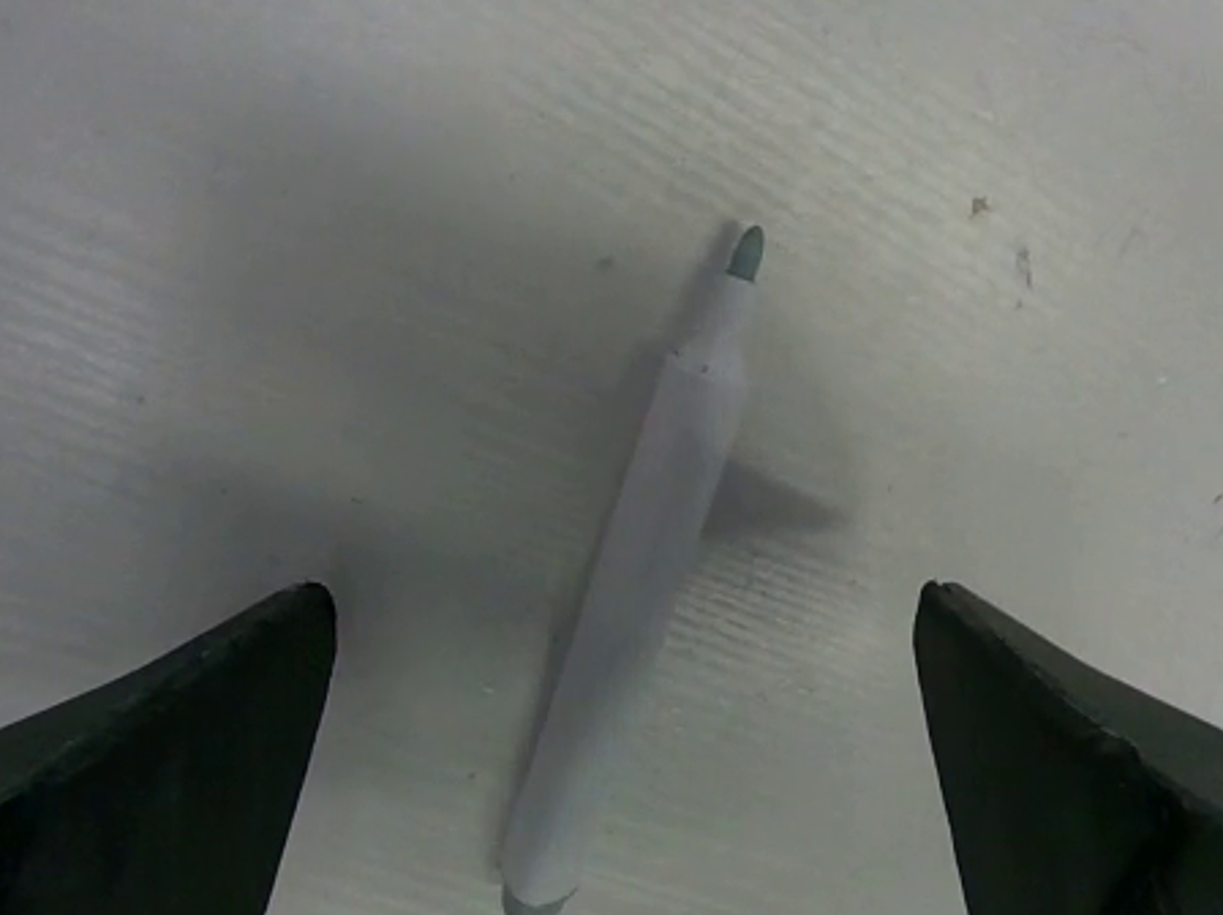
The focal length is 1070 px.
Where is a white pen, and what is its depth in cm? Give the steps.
Position in the image: (652, 537)
Endpoints: (594, 561), (676, 590)
Size in the image = √((676 - 594)² + (590 - 561)²) = 87 px
Actual size ≈ 1.3 cm
Depth = focal length × actual size / size in the image = 1070 × 1.3 / 87 = 16.0 cm
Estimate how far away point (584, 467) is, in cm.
15.3
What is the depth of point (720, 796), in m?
0.176
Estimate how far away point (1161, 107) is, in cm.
15.5
